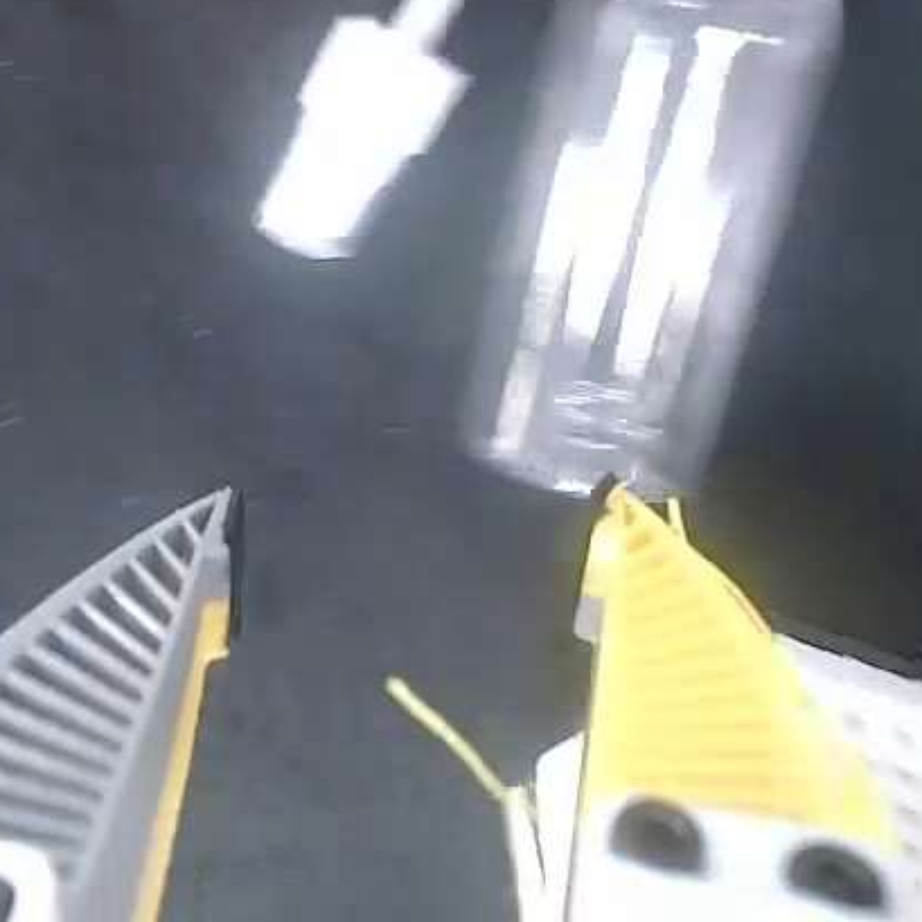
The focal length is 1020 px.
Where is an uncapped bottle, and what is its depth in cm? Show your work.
Pixel: (657, 204)
Endpoints: (530, 121), (790, 196)
Size in the image = √((790 - 530)² + (196 - 121)²) = 271 px
True size ≈ 5.3 cm
Depth = focal length × true size / size in the image = 1020 × 5.3 / 271 = 19.9 cm
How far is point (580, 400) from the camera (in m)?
0.216
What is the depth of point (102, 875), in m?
0.079
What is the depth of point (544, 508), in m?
0.223
